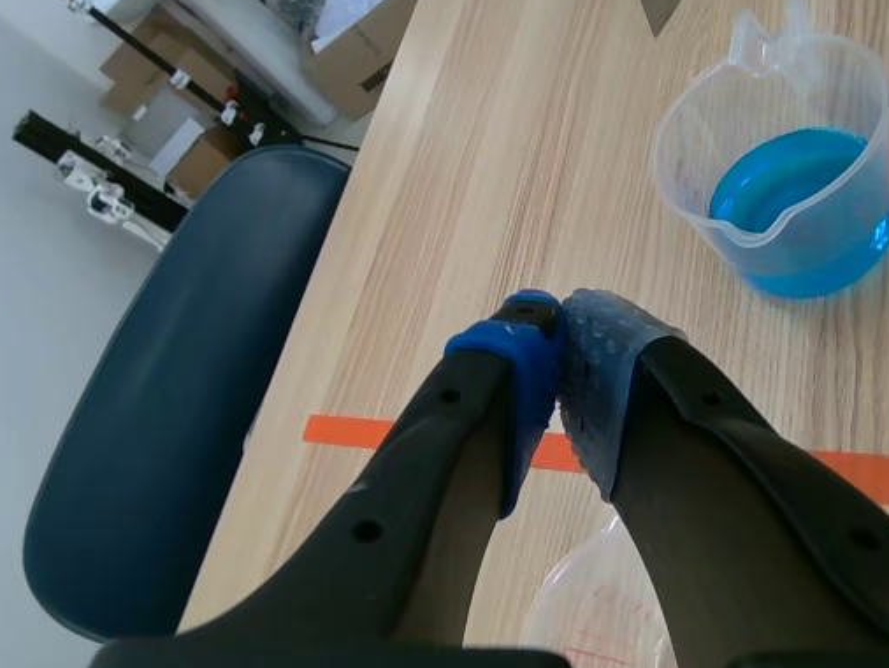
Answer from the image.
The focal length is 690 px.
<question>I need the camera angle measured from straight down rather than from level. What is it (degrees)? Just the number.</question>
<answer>49</answer>
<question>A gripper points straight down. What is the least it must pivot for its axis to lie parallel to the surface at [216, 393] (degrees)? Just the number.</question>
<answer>15</answer>
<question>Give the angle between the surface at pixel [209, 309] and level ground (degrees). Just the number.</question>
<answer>53</answer>
